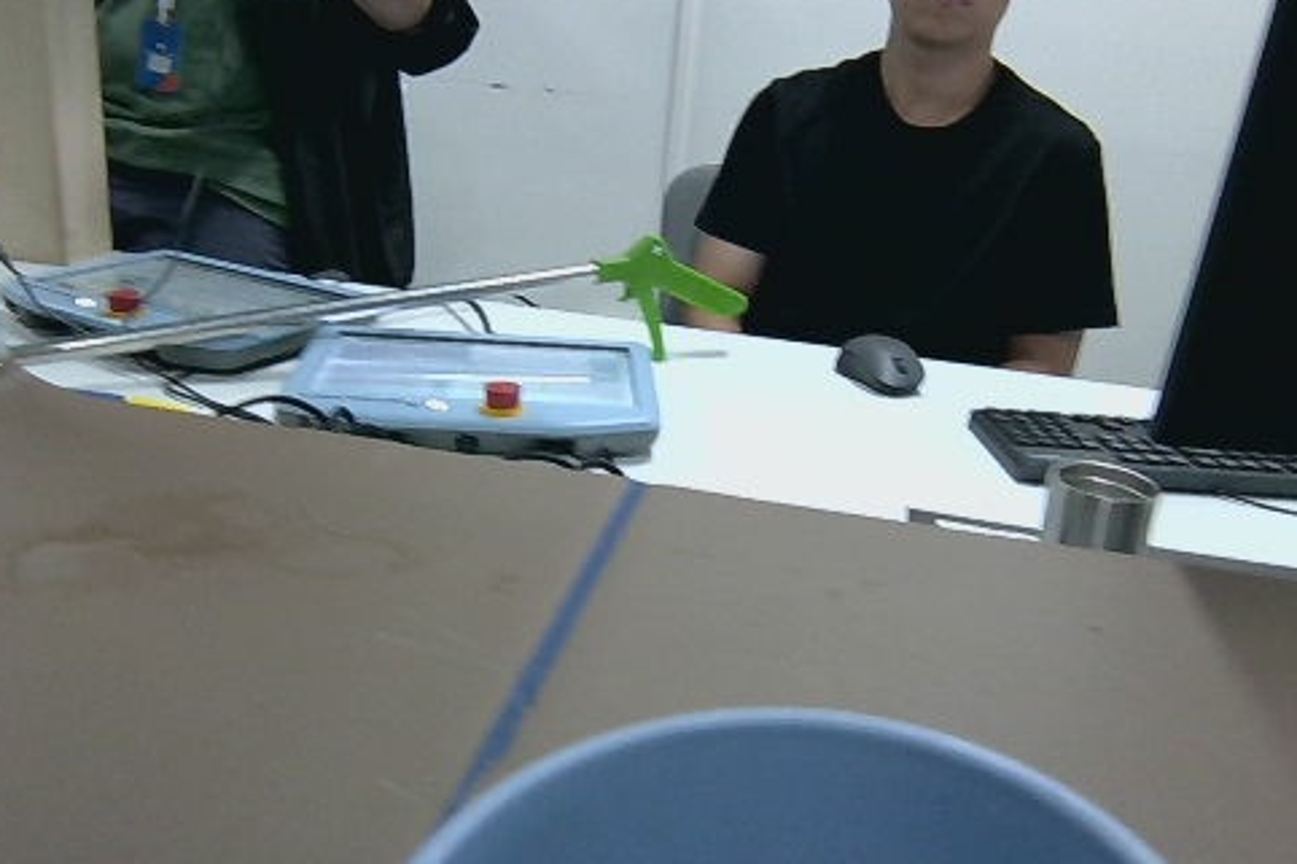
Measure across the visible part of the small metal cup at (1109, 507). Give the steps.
Real size ~ 5.2 cm
Opposite edges: (1048, 497), (1151, 514)
Size in pixels = sqrt((1151 - 1048)**2 + (514 - 497)**2) = 104 px
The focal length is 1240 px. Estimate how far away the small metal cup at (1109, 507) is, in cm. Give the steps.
Distance = focal length * real size / size in pixels = 1240 * 5.2 / 104 = 62.0 cm
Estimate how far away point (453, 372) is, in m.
1.04
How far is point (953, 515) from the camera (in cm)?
92.3
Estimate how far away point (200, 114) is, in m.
1.59
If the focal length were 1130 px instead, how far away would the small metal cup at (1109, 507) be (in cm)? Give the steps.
Distance = focal length * real size / size in pixels = 1130 * 5.2 / 104 = 56.5 cm
